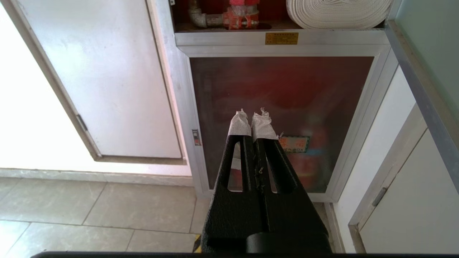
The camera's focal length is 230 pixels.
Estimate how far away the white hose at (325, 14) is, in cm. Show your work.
Physical size ≈ 25.9 cm
Edges: (288, 14), (387, 14)
Apparent size = 387 − 288 = 99 px
Depth = focal length × physical size ÷ apparent size = 230 × 25.9 ÷ 99 = 60.2 cm
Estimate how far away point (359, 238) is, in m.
0.942
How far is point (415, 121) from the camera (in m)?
0.610
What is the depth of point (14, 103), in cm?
114.9
